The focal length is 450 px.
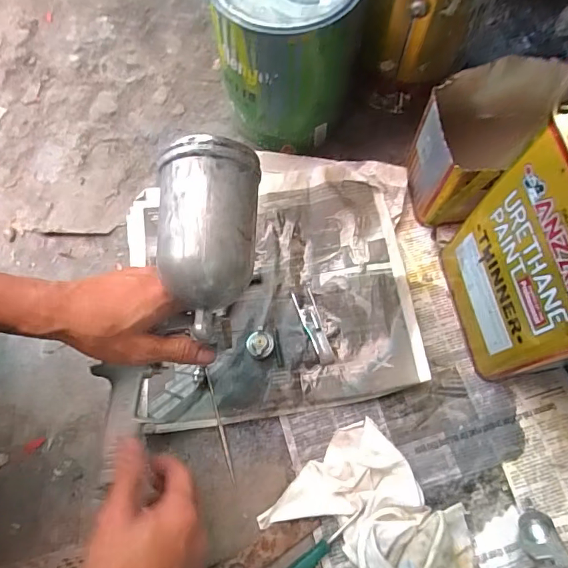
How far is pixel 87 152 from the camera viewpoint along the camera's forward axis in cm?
59.8

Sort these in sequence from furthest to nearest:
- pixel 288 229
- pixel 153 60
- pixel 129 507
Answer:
1. pixel 153 60
2. pixel 288 229
3. pixel 129 507

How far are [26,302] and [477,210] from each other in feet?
1.320

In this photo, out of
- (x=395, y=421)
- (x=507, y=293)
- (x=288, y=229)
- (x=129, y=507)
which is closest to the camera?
(x=129, y=507)

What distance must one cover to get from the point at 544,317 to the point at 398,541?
248 millimetres

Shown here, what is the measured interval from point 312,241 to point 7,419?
0.407 metres

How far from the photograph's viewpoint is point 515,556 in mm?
445

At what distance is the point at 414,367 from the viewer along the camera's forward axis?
0.489m

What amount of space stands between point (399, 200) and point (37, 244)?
0.460m

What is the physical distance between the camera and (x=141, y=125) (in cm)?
62.3

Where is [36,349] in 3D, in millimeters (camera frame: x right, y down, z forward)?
(-290, 76, 523)

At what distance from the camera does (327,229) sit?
1.842ft

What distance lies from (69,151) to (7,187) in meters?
0.092

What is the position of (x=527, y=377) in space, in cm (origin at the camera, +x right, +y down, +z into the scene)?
(27.7, 10.7, 50.7)

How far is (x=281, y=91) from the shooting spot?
504mm

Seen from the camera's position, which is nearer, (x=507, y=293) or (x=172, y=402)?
(x=507, y=293)

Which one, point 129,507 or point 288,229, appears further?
point 288,229

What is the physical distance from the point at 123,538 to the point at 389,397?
29.9 cm

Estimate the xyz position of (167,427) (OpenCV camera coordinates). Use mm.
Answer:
(-125, 155, 481)

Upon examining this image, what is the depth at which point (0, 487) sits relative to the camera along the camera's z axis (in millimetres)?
473

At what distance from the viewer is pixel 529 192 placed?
35.8 centimetres

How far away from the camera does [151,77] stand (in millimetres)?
642

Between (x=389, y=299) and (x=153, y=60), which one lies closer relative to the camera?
(x=389, y=299)
